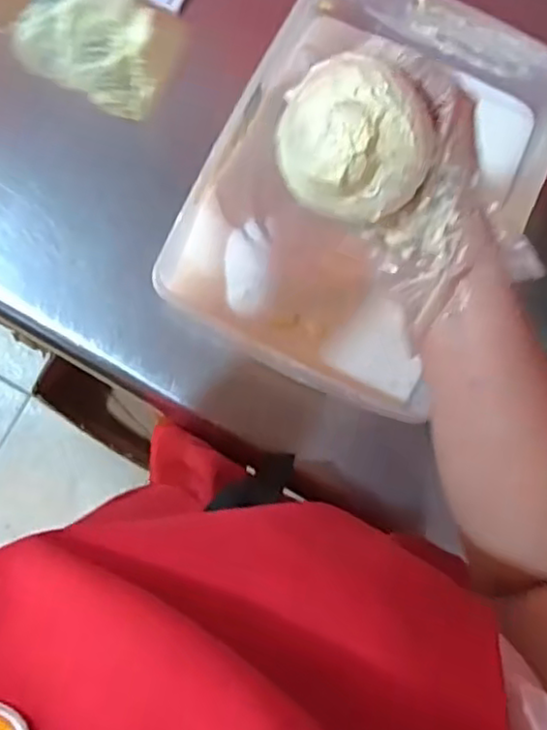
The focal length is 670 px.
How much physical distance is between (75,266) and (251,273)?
0.560ft

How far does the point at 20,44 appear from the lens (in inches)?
11.43

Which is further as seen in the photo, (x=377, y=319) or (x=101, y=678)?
(x=377, y=319)

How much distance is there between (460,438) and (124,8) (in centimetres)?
29.6

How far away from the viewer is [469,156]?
0.376 metres

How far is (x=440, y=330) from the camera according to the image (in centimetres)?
40.3

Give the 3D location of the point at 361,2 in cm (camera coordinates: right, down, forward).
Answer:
(7.7, -33.1, 57.6)

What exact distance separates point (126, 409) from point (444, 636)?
0.637m

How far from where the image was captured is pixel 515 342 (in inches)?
15.69

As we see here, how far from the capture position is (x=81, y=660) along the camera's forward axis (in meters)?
0.222

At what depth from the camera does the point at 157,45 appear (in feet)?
1.029

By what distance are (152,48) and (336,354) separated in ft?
1.034

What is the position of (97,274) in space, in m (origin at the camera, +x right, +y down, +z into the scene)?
(-0.168, -0.089, 0.609)

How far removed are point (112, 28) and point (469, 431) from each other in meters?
0.291

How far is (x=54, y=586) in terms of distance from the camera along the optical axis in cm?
24.4

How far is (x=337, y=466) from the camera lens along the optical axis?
0.631 metres

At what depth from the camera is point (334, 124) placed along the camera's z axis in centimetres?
34.7

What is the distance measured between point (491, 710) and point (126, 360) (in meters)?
0.441

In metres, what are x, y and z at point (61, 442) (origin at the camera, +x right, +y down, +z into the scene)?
(-0.434, 0.145, 1.344)
